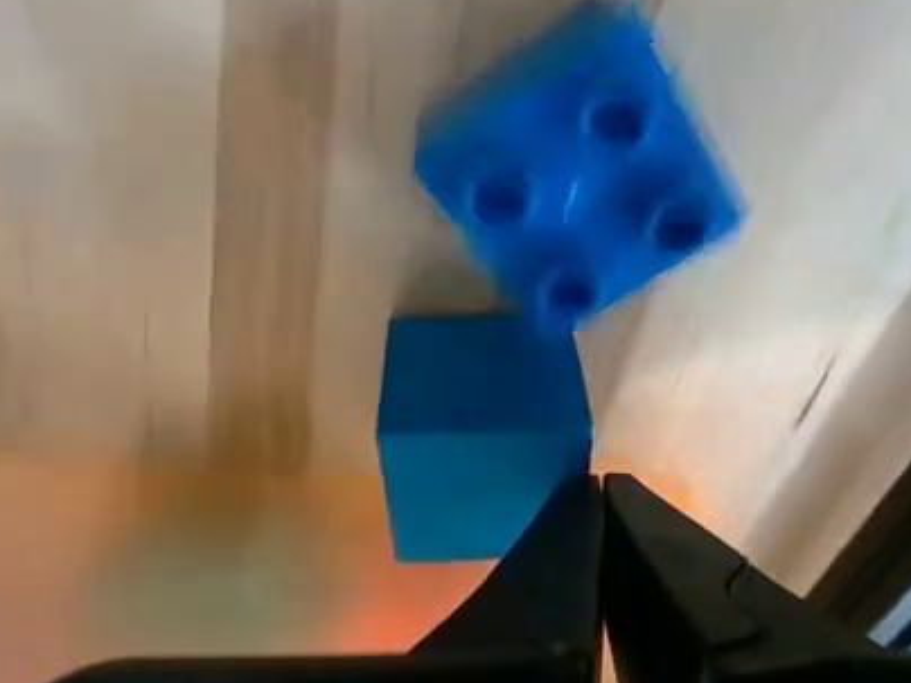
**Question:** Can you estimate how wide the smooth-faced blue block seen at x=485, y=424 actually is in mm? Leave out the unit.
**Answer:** 29

